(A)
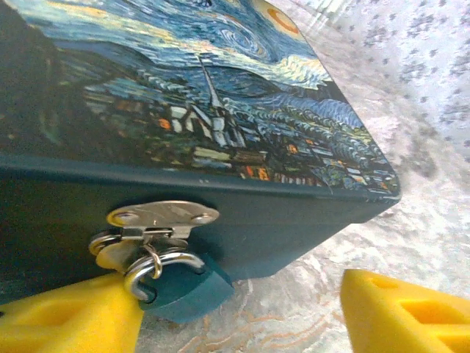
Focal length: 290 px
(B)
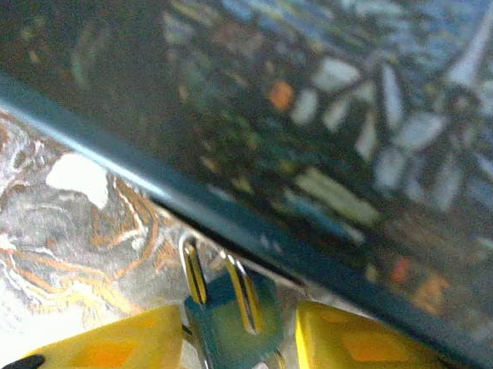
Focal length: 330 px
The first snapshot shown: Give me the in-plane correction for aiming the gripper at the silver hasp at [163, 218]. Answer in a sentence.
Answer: Adjust 0.017m left and 0.037m up.
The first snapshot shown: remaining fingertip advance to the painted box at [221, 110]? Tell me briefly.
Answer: 0.005m in the pointing direction.
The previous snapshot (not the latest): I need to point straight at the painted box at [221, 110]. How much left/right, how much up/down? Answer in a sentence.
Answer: That's 0.006m left and 0.055m up.
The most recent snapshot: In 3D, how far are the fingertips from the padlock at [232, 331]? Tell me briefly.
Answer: 0.007m.
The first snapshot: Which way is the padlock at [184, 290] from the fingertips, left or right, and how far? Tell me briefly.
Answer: Around 0.016m left.
